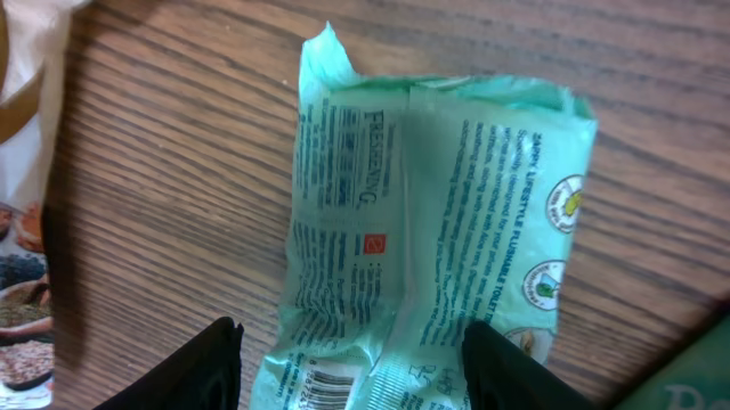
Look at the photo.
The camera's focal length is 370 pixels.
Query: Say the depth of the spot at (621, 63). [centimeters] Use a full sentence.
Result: The camera is separated from the spot at (621, 63) by 10.2 centimeters.
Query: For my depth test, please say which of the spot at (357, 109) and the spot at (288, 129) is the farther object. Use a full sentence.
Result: Between the spot at (357, 109) and the spot at (288, 129), the one lying at greater depth is the spot at (288, 129).
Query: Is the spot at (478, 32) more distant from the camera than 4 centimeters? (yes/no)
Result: Yes
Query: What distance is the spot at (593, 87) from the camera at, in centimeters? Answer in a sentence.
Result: The distance between the camera and the spot at (593, 87) comes out to 10.4 centimeters.
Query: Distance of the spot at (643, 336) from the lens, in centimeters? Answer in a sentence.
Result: The distance between the camera and the spot at (643, 336) comes out to 10.8 centimeters.
